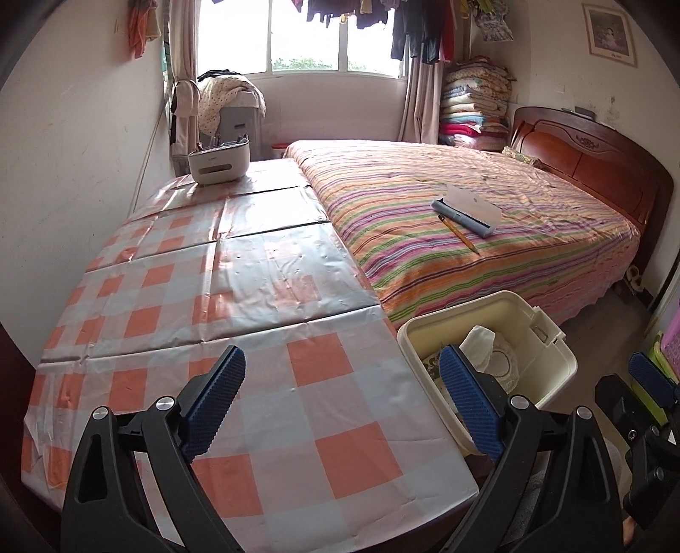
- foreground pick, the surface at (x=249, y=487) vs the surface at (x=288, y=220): surface at (x=249, y=487)
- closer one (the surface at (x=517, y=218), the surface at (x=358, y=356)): surface at (x=358, y=356)
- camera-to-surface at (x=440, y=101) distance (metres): 2.254
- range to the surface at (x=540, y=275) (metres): 0.493
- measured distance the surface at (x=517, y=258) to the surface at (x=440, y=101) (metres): 2.744
